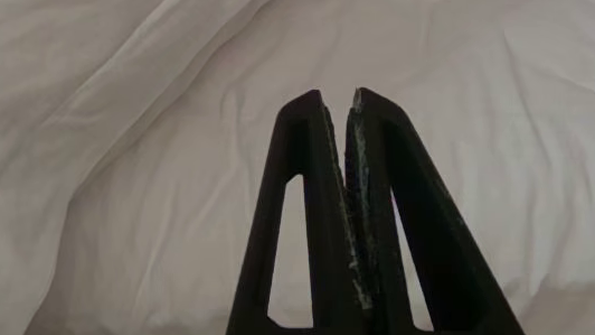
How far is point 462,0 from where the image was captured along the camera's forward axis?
0.616 meters

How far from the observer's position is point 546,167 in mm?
479

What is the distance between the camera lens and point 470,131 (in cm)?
50.0

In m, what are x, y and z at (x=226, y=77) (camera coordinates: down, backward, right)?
(-0.068, -0.541, -0.055)

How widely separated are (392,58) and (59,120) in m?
0.274

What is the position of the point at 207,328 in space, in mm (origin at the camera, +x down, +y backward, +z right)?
(98, -441, -56)

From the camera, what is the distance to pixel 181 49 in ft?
1.464

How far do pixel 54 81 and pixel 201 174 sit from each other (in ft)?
0.439

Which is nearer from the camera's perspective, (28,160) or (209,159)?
(28,160)

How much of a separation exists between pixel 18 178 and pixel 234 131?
176 mm

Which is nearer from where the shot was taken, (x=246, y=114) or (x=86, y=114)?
(x=86, y=114)

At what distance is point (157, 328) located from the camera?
1.440 ft

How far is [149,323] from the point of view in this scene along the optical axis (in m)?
0.438

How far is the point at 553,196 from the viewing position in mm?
467

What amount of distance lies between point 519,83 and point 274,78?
0.184m

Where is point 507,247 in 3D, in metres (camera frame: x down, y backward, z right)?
(0.050, -0.451, 0.130)

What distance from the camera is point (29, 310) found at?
1.125ft

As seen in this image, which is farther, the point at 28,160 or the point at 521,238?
the point at 521,238

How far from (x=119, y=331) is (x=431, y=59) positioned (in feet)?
0.998

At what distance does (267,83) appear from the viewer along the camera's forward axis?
537 millimetres

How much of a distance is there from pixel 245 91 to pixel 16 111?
8.00 inches
